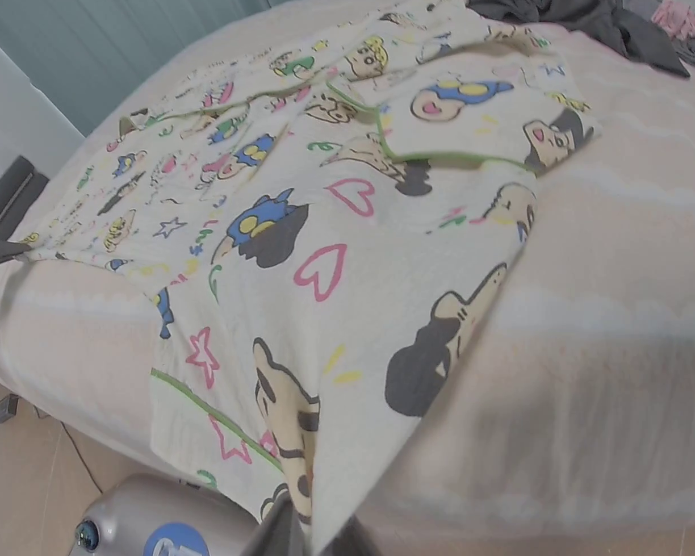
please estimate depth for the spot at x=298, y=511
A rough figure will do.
roughly 6 centimeters
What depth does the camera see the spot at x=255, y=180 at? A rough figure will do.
roughly 17 centimeters
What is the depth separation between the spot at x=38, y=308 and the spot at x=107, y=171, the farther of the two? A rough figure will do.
roughly 12 centimeters
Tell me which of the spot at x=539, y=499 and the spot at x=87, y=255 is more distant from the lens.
the spot at x=87, y=255
